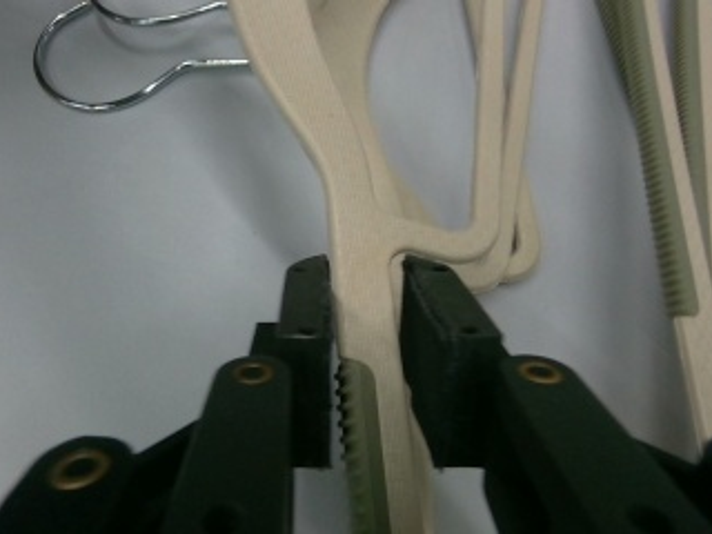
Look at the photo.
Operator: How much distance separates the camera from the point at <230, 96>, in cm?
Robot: approximately 15.1 cm
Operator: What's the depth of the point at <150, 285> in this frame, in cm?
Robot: approximately 12.7 cm
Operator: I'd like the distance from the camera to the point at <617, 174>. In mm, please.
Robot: approximately 151 mm
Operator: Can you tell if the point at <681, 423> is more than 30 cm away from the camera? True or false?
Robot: false
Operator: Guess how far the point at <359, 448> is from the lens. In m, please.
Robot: approximately 0.076 m
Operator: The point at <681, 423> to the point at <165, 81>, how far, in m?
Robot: approximately 0.170 m
